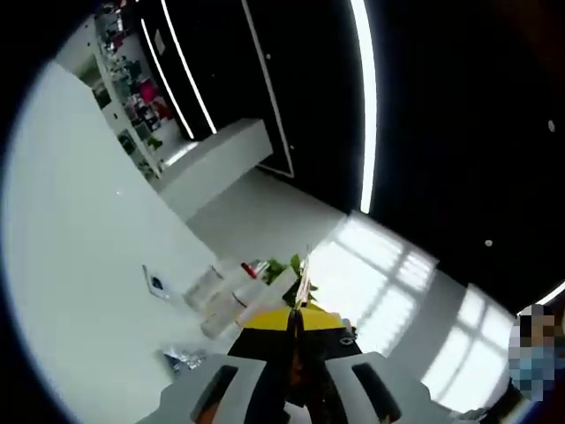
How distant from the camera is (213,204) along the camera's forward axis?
3369mm

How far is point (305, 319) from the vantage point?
9.3 centimetres

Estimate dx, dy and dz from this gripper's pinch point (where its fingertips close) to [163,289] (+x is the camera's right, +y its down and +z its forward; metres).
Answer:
(-0.195, 0.054, 0.103)

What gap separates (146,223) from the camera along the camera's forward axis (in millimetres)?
362

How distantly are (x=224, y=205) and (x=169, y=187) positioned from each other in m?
1.207

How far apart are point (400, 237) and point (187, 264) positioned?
2.880 metres

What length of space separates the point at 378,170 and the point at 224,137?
2326 mm

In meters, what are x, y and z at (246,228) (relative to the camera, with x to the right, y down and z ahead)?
(-0.718, 0.108, 2.965)

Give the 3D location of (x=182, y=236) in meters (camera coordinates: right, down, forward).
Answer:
(-0.436, 0.059, 0.658)

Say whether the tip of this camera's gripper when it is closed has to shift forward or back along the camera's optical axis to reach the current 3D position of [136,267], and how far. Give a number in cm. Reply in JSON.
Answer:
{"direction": "forward", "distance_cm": 7.0}

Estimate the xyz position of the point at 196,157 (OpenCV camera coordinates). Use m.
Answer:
(-1.425, -0.960, 2.441)

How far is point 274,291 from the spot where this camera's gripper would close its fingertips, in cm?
23.5

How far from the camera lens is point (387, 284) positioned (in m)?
2.184

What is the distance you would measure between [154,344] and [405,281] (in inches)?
108.64

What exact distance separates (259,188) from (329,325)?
11.492ft

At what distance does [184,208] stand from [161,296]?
274.6 cm

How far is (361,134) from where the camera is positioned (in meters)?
1.975

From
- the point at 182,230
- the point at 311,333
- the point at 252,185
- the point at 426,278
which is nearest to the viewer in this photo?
the point at 311,333

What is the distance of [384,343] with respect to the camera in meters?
1.749

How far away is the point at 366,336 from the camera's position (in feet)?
6.088

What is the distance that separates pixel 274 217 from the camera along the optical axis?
302.2 centimetres

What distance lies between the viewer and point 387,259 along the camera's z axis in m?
2.394

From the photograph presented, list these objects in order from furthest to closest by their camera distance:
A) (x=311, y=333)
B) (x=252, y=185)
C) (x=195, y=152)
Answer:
(x=252, y=185)
(x=195, y=152)
(x=311, y=333)

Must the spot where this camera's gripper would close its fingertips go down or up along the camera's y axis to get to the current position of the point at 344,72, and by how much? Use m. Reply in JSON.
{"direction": "up", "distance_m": 1.689}

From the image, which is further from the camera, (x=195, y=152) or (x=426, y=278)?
(x=195, y=152)

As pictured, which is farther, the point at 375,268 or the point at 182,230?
the point at 375,268

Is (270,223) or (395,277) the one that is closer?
(395,277)
